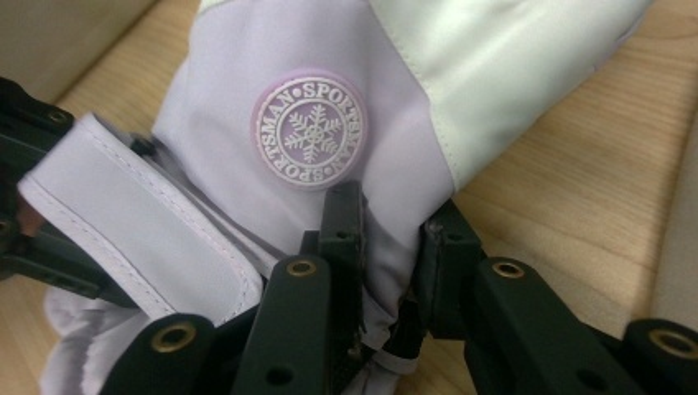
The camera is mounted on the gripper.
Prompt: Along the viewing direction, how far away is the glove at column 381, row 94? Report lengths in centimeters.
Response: 8.8

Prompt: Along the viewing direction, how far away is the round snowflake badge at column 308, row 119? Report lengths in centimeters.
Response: 8.4

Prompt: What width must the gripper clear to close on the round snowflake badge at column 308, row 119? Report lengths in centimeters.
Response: 2.8

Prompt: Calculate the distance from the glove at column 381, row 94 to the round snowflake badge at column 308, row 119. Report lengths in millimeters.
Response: 19

